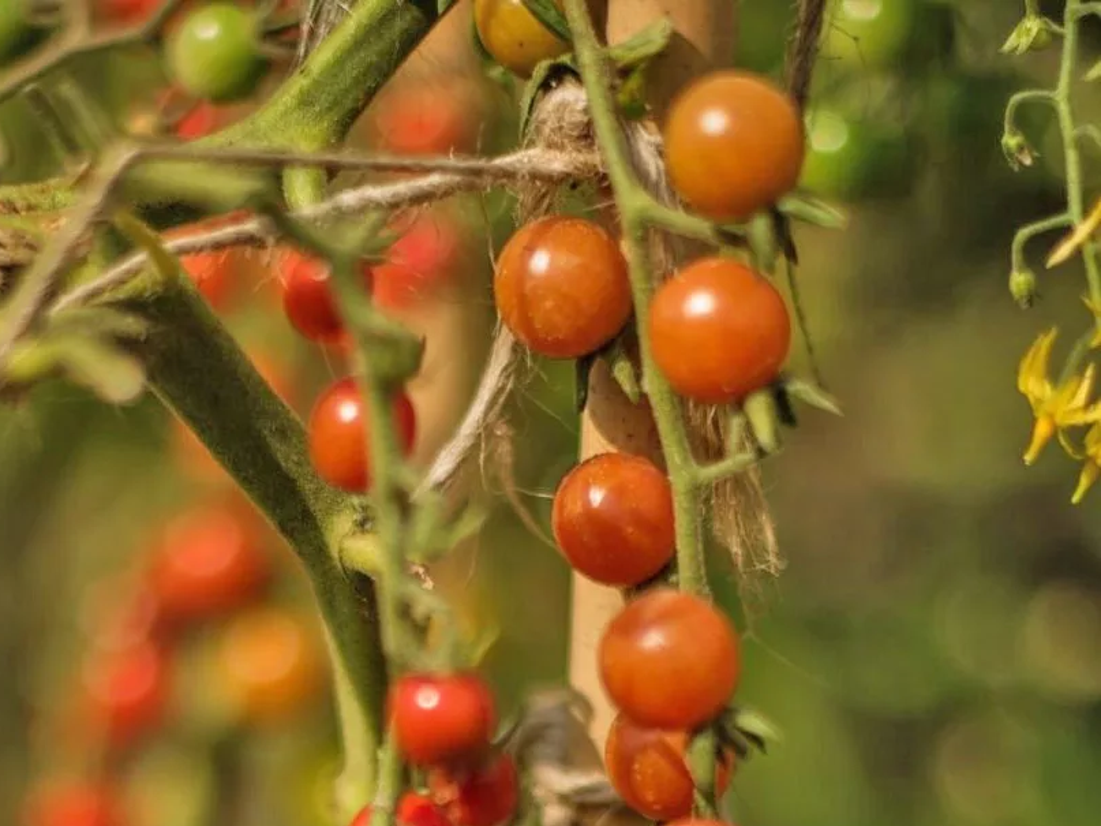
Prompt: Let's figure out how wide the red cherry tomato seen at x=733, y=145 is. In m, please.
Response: approximately 0.021 m

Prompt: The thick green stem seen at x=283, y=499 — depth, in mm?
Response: approximately 421 mm

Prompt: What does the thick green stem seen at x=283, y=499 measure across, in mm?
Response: approximately 10 mm

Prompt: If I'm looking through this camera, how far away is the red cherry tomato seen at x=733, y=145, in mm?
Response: approximately 356 mm

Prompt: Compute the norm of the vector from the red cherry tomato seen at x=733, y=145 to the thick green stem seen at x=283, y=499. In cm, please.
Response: approximately 10.3 cm

